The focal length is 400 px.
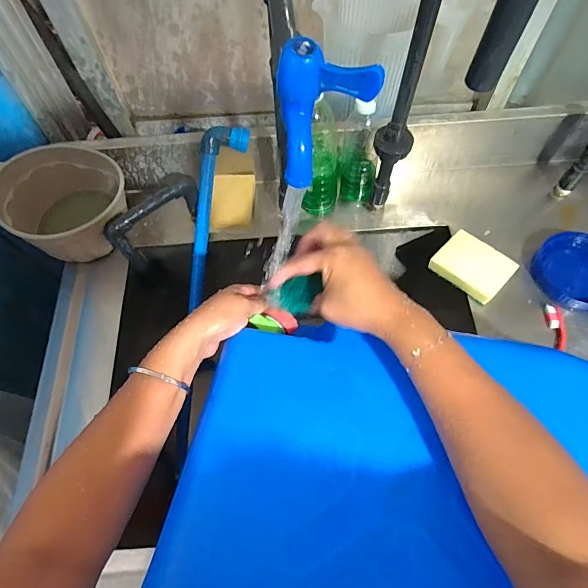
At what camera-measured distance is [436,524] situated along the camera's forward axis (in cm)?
31.9

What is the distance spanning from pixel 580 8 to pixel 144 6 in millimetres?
640

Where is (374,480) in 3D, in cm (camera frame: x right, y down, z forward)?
(6.6, 15.3, 33.3)

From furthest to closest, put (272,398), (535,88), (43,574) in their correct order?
(535,88) → (272,398) → (43,574)

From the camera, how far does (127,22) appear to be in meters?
0.612

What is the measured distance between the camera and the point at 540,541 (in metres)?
0.255

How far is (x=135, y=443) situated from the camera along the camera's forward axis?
0.352m

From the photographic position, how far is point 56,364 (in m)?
0.584

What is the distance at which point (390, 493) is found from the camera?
329mm

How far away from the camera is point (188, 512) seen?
0.340 meters

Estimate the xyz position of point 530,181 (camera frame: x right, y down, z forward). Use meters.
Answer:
(0.415, -0.198, 0.710)

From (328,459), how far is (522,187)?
0.613 metres

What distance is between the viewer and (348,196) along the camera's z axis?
0.688m

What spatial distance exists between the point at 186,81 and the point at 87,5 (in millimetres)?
169

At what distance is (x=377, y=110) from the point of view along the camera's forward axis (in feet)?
1.848

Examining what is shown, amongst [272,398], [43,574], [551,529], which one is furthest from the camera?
[272,398]

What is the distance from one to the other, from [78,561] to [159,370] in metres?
0.155

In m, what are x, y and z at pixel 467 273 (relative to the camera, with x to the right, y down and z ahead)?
(0.255, -0.030, 0.594)

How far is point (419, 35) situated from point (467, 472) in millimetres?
417

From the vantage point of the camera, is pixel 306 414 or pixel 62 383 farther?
pixel 62 383

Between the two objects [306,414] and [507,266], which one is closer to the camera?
[306,414]

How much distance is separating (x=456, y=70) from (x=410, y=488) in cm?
69.3

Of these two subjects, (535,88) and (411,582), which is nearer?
(411,582)
